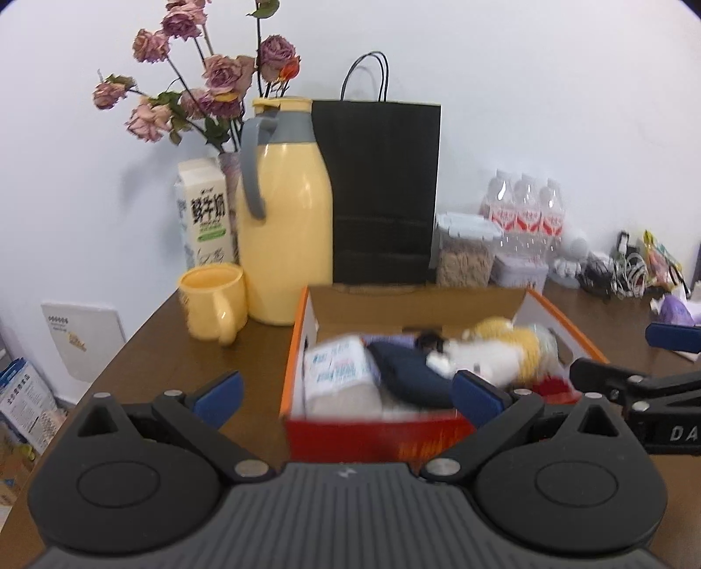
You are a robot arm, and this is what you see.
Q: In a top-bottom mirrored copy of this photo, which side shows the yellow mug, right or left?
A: left
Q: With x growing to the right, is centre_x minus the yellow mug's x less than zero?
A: no
